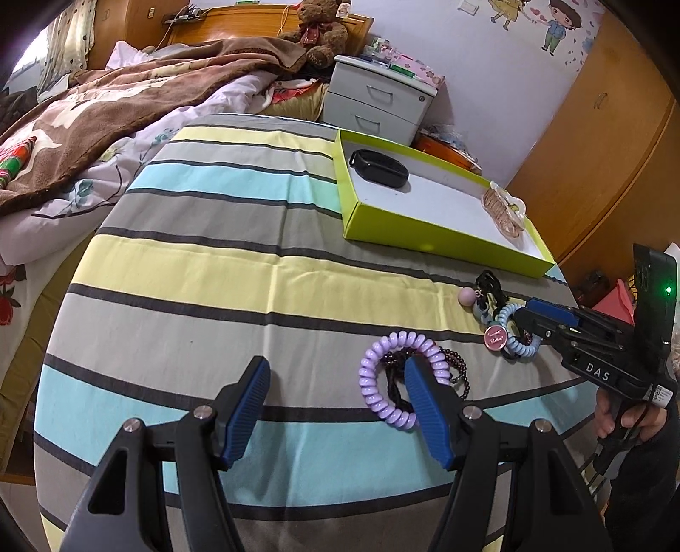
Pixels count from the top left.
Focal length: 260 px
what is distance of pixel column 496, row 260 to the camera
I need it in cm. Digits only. 22.7
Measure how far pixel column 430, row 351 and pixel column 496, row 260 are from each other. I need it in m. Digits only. 0.155
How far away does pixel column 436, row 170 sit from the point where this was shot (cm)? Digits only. 30.0
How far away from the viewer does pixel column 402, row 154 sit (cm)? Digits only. 28.2
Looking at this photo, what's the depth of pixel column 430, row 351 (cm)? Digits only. 13.9
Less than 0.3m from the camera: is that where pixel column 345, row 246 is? Yes
